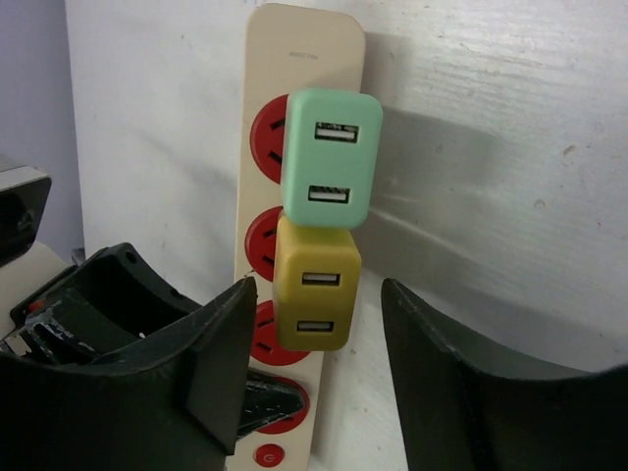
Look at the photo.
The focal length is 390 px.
Input: camera to the surface at (341,167) distance pls
Output: around 111 mm
Input: How much further away from here is the surface at (115,187) than the surface at (139,35)?
Output: around 105 mm
Input: More than 100 mm between the camera and the surface at (179,44)? Yes or no?
Output: yes
Input: Range to the surface at (564,310)?
Output: around 130 mm
Input: Would you say the surface at (132,355) or the surface at (228,44) is farther from the camera?
Output: the surface at (228,44)
Input: what's the real distance the surface at (179,44) to the surface at (564,310)
Output: around 290 mm
